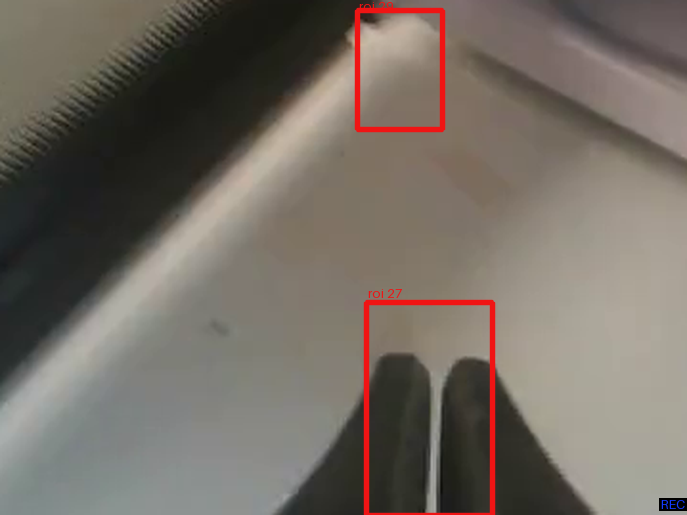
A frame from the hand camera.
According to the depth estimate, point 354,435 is 9.4 centimetres from the camera.
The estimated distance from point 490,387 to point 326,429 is 25.7 centimetres.
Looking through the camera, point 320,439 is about 35.4 centimetres away.
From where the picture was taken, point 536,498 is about 8.5 centimetres away.
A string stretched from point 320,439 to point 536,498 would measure 27.3 centimetres.
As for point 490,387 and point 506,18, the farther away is point 506,18.
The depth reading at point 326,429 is 35.6 centimetres.
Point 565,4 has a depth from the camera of 40.3 centimetres.
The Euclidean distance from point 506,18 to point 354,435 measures 36.9 centimetres.
